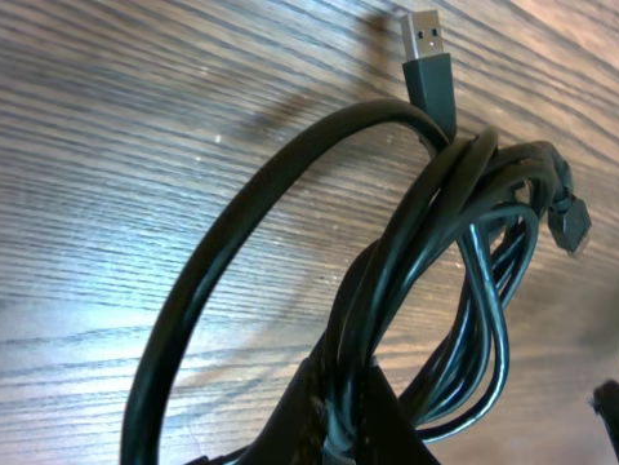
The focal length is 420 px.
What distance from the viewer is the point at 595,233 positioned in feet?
0.700

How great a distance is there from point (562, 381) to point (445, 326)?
12.9 cm

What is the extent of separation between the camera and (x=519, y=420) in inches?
11.43

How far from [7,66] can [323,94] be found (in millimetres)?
95

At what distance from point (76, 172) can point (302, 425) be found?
124mm

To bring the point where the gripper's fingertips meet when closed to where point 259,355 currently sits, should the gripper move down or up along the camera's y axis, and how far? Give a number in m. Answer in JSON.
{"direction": "down", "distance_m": 0.026}

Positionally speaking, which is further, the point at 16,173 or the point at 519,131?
the point at 519,131

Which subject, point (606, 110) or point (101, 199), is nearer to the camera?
point (101, 199)

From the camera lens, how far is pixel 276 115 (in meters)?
0.151

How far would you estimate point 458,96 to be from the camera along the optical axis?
160 millimetres

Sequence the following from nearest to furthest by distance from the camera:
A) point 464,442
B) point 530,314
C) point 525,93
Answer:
point 525,93, point 530,314, point 464,442

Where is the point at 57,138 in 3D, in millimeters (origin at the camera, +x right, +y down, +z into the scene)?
(-81, -30, 142)

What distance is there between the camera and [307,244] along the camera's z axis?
0.180 m

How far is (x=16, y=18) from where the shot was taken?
12.4 centimetres

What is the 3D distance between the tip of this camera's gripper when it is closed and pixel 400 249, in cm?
3.3

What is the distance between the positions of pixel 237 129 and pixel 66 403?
0.483 ft

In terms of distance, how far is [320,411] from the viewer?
0.261ft

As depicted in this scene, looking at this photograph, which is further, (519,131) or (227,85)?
(519,131)

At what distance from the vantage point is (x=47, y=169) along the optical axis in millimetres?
146

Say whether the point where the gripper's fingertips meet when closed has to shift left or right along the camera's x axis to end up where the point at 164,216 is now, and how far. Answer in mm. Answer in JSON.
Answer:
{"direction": "left", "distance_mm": 61}

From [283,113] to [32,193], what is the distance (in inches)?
3.47

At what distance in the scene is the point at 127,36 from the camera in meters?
0.131

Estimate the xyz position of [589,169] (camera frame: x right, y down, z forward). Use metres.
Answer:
(0.136, -0.030, 0.191)

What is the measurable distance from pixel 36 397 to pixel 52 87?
0.135 metres

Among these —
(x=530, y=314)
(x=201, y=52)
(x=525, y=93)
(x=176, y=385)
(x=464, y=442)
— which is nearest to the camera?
(x=201, y=52)

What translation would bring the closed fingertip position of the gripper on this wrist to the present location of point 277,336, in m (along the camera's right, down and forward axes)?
(-0.022, 0.016, 0.107)

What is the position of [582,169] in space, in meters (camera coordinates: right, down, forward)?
(0.132, -0.030, 0.190)
